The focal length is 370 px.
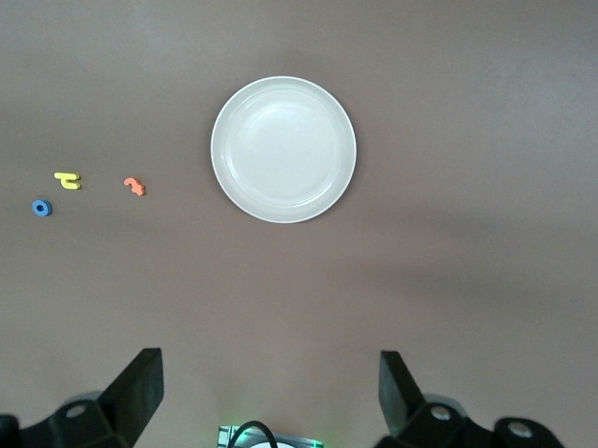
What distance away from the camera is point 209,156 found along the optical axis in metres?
0.537

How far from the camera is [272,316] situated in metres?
0.610

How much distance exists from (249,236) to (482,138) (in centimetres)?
36.4

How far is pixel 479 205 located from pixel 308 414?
18.25 inches

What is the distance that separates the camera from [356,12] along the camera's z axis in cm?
47.3

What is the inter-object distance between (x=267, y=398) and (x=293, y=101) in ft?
1.668

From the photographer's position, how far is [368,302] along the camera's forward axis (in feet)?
1.942

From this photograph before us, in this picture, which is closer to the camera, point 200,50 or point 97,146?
point 200,50

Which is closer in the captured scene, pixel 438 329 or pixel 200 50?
pixel 200 50

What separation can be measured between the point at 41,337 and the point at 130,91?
0.465 metres

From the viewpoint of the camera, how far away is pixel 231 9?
47.9 cm

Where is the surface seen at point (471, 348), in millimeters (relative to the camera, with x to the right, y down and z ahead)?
(285, 206, 605)

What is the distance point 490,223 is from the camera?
1.783 feet

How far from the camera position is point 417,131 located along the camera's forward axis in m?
0.511

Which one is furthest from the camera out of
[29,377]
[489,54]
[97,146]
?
[29,377]

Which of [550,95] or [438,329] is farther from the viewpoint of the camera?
[438,329]

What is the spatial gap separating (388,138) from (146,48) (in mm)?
355

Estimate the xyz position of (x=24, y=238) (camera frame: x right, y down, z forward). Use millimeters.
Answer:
(-446, 24, 593)

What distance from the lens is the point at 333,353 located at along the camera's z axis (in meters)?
0.623

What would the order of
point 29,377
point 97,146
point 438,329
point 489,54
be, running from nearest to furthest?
point 489,54, point 97,146, point 438,329, point 29,377

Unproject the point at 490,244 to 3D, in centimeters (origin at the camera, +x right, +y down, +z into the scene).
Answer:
(28.9, 3.1, 55.3)

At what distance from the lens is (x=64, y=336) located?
2.117 feet

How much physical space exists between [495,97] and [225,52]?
1.209 ft
